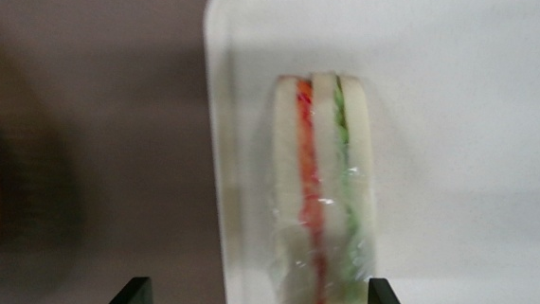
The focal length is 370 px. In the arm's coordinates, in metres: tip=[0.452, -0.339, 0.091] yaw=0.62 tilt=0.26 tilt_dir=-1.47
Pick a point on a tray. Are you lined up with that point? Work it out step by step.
Tray: pixel (468, 53)
Where the gripper would land: (288, 193)
Error right in the image ≈ 0.097 m
Error up in the image ≈ 0.091 m
Image right, in the arm's axes = (cos(yaw), sin(yaw)) = (cos(0.62), sin(0.62)) = (0.814, 0.581)
Image up, in the arm's axes = (-sin(yaw), cos(yaw)) = (-0.581, 0.814)
Move = error right × image right + error up × image up = 0.097 × (0.814, 0.581) + 0.091 × (-0.581, 0.814) = (0.026, 0.130) m
Goal = tip + move = (0.452, -0.339) + (0.026, 0.130) = (0.478, -0.209) m
Length of the move = √(0.026² + 0.130²) = 0.133 m
Lined up (within 0.02 m)? 0.133 ≥ 0.02, so no
